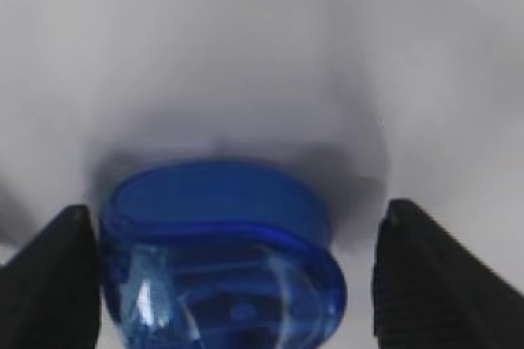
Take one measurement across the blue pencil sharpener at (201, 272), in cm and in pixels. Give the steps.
Physical size: about 3.5 cm
Opposite edges: (105, 289), (328, 251)
Apparent size = sqrt((328 - 105)^2 + (289 - 251)^2) = 226 px
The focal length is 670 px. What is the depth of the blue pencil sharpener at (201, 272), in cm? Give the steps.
Depth = focal length * physical size / apparent size = 670 * 3.5 / 226 = 10.4 cm
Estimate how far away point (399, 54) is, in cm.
10.9
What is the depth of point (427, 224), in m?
0.105
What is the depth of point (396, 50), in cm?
10.9
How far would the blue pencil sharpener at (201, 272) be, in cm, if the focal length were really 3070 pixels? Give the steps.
Depth = focal length * physical size / apparent size = 3070 * 3.5 / 226 = 47.5 cm
